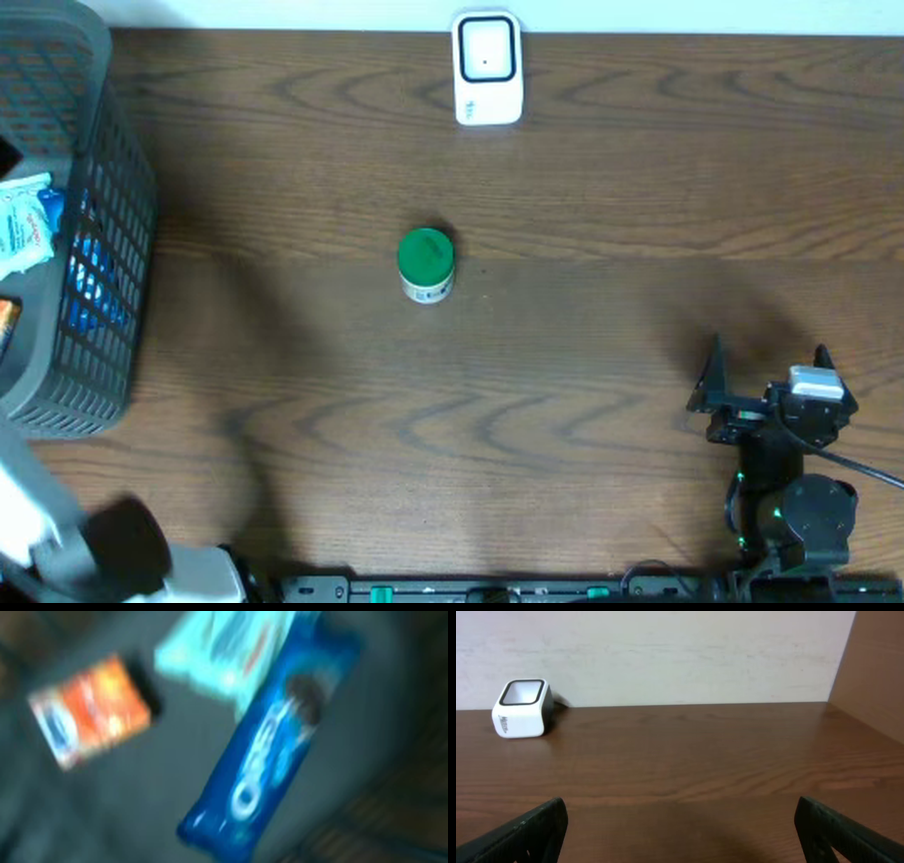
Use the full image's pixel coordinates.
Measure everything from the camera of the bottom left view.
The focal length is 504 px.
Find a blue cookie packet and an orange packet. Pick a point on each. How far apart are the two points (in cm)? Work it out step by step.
Blue cookie packet: at (269, 754), depth ~ 37.2 cm
Orange packet: at (88, 710), depth ~ 35.8 cm
Gap across the image ~ 13.3 cm
Depth gap = 37.2 - 35.8 = 1.4 cm
Total distance = sqrt(gap across the image**2 + depth gap**2) = sqrt(13.3**2 + 1.4**2) = 13.4 cm
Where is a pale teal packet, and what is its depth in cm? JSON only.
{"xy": [237, 615], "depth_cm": 39.4}
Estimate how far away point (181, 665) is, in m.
0.384
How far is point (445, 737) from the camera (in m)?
0.357
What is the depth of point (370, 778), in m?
0.399
